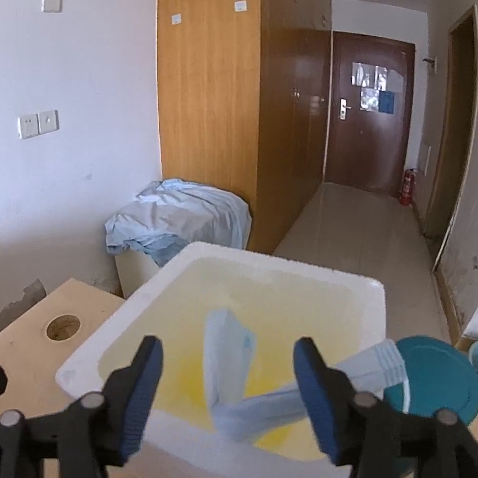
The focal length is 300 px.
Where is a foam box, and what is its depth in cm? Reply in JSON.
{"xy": [329, 283], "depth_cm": 23.0}
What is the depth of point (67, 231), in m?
1.178
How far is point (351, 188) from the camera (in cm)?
355.7
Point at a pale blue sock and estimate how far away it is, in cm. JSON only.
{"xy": [261, 409], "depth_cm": 12.3}
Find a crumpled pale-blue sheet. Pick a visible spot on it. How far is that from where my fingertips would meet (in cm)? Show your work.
Where the fingertips would meet: at (230, 348), depth ≈ 12.9 cm
Crumpled pale-blue sheet: at (179, 223), depth ≈ 128.0 cm
Forward = object depth − fingertip depth = 128.0 − 12.9 = 115.1 cm
Right of the fingertips ≈ -21.4 cm
Down from the fingertips ≈ -22.6 cm
Distance = √(forward² + right² + down²) = √(115.1² + (-21.4)² + (-22.6)²) = 119.2 cm
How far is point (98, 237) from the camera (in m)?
1.361
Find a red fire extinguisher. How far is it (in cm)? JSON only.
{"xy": [407, 186], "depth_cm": 305.3}
